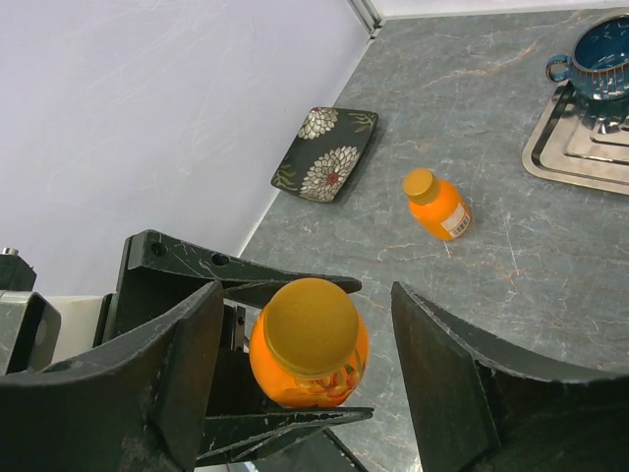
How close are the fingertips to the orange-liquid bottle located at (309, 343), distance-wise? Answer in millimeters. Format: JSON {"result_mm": 24}
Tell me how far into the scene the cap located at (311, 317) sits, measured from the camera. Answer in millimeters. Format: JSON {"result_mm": 159}
